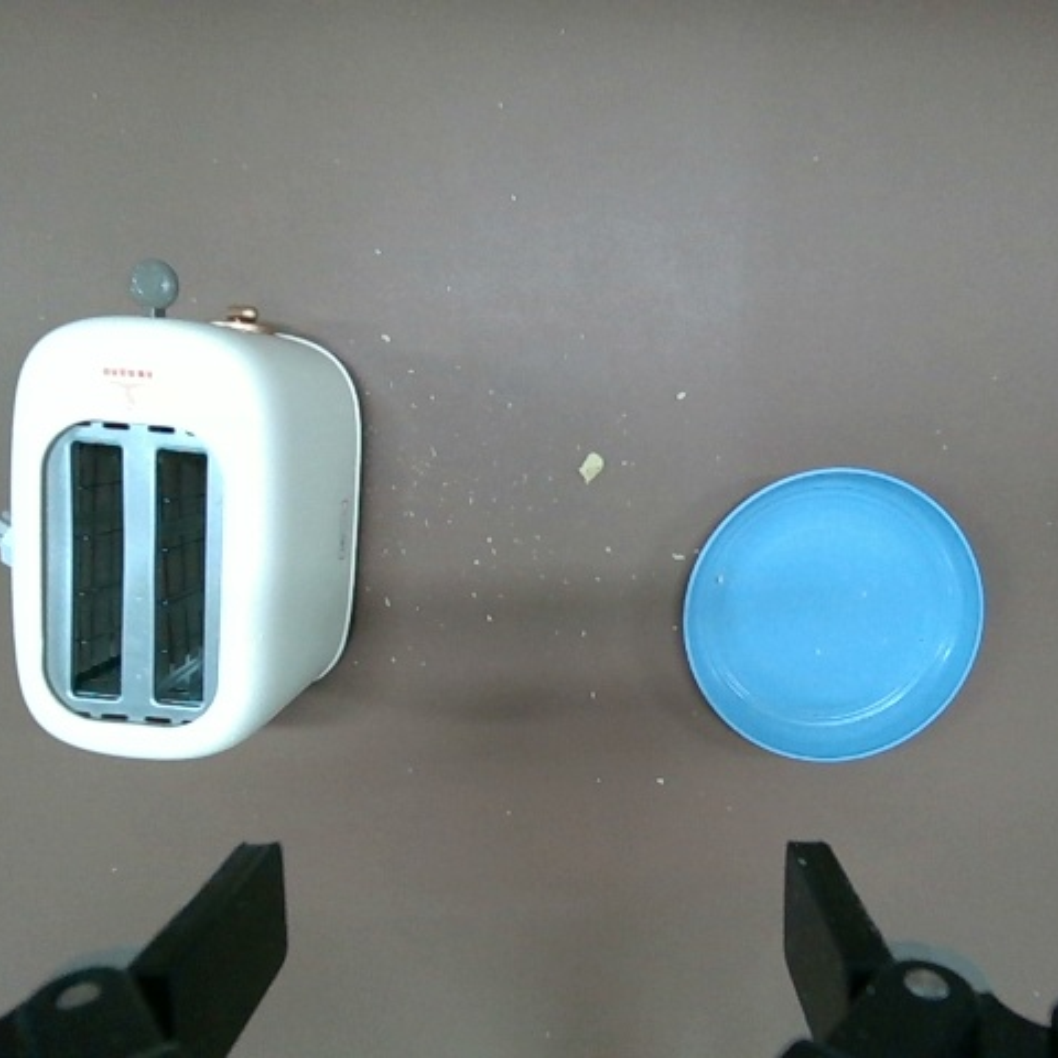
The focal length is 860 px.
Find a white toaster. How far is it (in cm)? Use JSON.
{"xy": [179, 534], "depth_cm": 43.5}
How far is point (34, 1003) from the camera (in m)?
0.103
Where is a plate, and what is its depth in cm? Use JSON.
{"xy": [836, 600], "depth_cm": 57.3}
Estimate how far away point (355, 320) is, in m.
0.551
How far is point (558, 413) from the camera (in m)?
0.560
